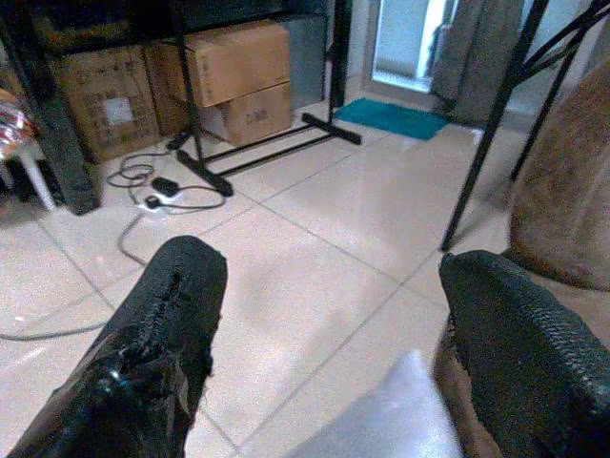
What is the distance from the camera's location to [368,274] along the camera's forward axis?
101.4 centimetres

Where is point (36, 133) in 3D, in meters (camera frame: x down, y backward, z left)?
(-0.260, -1.089, 0.758)

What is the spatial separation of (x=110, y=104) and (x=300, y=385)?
4.072ft

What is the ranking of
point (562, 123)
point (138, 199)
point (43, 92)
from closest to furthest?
point (562, 123) → point (43, 92) → point (138, 199)

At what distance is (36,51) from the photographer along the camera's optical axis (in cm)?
99.0

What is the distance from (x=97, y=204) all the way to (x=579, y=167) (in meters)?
1.275

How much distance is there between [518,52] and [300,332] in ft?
2.429

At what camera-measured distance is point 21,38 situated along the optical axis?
37.71 inches

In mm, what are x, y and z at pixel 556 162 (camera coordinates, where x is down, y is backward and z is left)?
(-72, -443, -285)

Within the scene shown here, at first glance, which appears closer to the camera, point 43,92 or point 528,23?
point 528,23

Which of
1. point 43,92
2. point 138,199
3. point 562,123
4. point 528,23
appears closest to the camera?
point 562,123

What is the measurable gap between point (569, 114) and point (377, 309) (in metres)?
0.594

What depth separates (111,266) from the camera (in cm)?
103.2

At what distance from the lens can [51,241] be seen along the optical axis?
1120mm

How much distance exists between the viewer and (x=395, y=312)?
0.918m

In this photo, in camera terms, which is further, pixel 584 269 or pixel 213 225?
pixel 213 225

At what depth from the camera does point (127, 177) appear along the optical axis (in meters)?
1.404

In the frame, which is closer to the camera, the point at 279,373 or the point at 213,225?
the point at 279,373

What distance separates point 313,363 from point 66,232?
2.794 feet

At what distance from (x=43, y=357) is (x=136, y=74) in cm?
106.6

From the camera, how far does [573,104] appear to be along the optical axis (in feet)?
1.462

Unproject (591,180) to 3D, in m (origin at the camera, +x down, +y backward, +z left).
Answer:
(-0.049, -0.421, -0.309)

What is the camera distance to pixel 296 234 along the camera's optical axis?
1.149 metres
